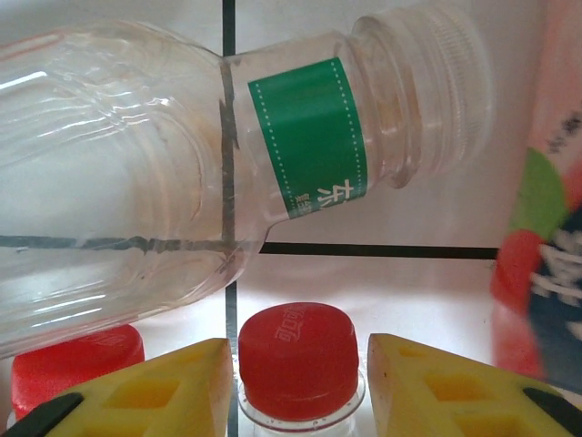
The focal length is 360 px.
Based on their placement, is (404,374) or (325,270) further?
(325,270)

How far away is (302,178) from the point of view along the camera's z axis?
73 millimetres

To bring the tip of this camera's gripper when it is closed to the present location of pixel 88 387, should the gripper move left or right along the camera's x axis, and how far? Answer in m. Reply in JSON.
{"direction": "left", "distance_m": 0.040}

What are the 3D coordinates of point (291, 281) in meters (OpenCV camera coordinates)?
(0.000, 0.020, 0.122)

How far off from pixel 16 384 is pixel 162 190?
0.207ft

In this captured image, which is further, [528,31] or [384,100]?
[528,31]

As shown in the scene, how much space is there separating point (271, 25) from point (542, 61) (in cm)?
8.3

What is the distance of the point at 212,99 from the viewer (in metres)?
0.113

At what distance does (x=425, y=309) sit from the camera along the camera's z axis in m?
0.122

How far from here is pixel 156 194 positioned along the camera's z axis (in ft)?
0.378

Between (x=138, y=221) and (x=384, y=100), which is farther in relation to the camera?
(x=138, y=221)

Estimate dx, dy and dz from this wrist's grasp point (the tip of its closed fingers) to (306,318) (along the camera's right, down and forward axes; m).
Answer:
(0.002, -0.010, 0.000)

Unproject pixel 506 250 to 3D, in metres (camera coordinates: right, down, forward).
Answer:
(0.069, 0.009, 0.114)

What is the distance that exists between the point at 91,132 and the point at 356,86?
87 millimetres

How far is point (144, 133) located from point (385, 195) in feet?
0.260

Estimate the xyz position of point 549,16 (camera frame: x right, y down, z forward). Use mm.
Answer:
(77, -61, 105)

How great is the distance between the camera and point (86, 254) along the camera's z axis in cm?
12.0

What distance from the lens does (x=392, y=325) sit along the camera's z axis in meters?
0.124

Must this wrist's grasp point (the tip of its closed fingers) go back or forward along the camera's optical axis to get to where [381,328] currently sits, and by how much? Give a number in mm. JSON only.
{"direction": "forward", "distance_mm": 31}

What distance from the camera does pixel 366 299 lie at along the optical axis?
0.122 metres

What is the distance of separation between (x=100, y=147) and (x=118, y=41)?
0.033 m

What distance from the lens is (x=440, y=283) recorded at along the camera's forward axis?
120mm

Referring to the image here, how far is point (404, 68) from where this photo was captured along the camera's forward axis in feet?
0.235

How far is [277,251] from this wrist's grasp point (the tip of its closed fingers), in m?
0.038
